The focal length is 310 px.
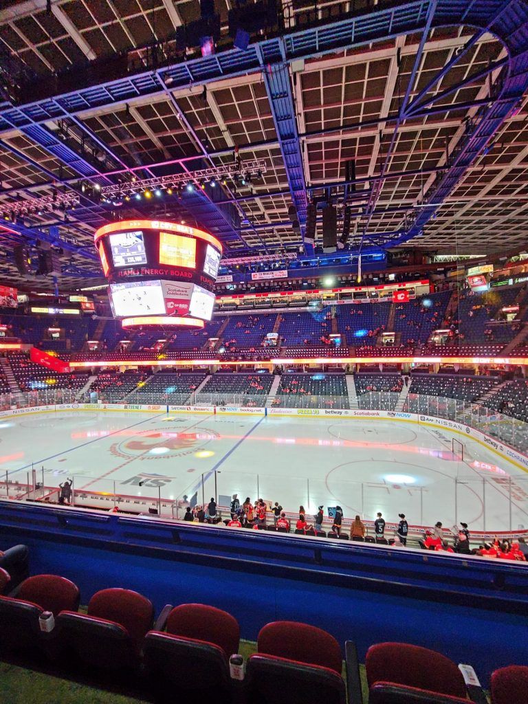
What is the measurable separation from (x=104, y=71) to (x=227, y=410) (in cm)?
2234

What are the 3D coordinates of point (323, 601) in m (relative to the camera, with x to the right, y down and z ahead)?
(0.42, 1.75, 2.18)

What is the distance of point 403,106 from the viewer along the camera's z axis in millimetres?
7285

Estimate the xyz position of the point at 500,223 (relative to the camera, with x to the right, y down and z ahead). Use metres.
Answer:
(12.89, -7.03, 17.02)

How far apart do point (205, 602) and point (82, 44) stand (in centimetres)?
973

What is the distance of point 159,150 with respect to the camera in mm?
9664

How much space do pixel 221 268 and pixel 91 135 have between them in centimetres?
1398

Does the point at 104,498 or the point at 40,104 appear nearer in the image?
the point at 40,104

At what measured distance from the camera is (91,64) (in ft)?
21.6

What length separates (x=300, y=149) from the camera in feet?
29.6

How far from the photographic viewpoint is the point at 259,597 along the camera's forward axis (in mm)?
2293

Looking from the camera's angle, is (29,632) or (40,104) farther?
(40,104)

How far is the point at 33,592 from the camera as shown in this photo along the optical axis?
2.09m

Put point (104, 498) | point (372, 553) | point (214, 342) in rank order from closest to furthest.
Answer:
point (372, 553), point (104, 498), point (214, 342)

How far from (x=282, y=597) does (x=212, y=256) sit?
435 inches

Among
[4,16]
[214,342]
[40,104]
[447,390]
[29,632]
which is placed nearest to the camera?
[29,632]

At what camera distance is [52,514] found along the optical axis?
2.91m

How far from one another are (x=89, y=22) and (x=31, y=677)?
30.7ft

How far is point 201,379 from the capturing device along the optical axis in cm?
3212

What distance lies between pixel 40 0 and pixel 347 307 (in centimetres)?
3350

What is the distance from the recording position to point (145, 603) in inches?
74.6

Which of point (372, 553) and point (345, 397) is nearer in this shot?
point (372, 553)

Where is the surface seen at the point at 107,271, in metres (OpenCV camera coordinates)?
(-5.37, -2.78, 10.71)
